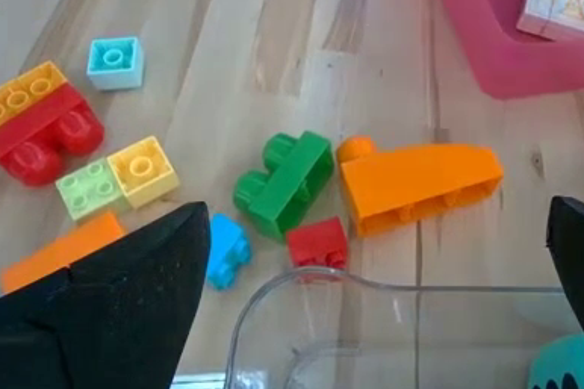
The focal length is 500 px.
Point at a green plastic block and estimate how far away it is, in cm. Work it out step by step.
Pixel: (274, 194)
Edges: (253, 222), (319, 136)
Apparent size = √((319 − 253)² + (222 − 136)²) = 108 px
True size ≈ 6.7 cm
Distance from the camera = focal length × true size ÷ apparent size = 500 × 6.7 ÷ 108 = 31.0 cm
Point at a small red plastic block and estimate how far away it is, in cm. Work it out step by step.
Pixel: (59, 126)
Edges: (24, 111), (63, 169)
Apparent size = √((63 − 24)² + (169 − 111)²) = 70 px
True size ≈ 4.4 cm
Distance from the camera = focal length × true size ÷ apparent size = 500 × 4.4 ÷ 70 = 31.4 cm
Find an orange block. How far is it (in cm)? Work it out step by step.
Pixel: (409, 183)
Edges: (345, 191), (487, 148)
Apparent size = √((487 − 345)² + (191 − 148)²) = 148 px
True size ≈ 9.5 cm
Distance from the camera = focal length × true size ÷ apparent size = 500 × 9.5 ÷ 148 = 32.1 cm
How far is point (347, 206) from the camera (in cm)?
31.7
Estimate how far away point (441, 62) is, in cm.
38.8
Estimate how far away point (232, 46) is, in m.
0.39
